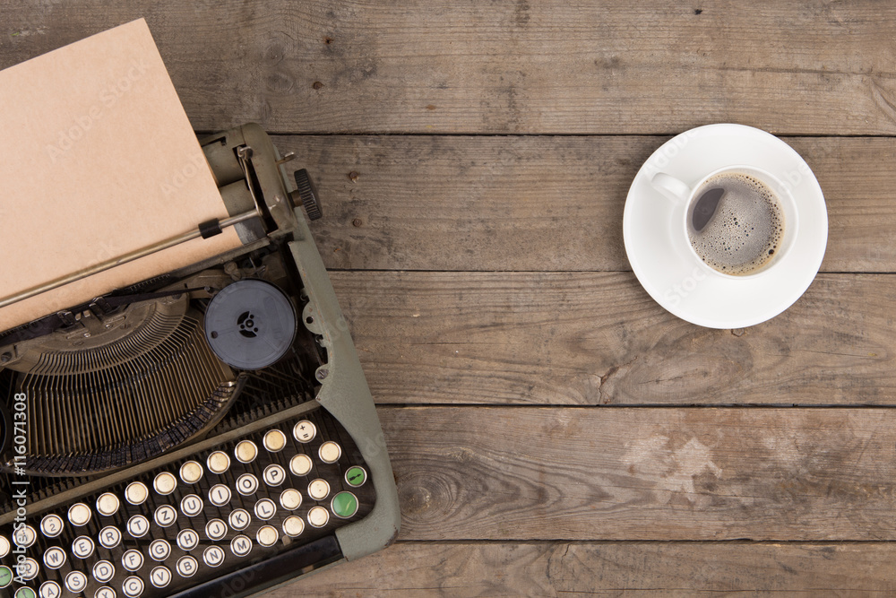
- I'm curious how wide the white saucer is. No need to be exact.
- The real width of the white saucer is roughly 14 centimeters.
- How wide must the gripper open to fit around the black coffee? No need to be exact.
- The real-world width of the black coffee is close to 7 centimeters.
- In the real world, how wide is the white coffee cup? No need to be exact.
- To fit around the white coffee cup, the fingers should spread 7 centimeters.
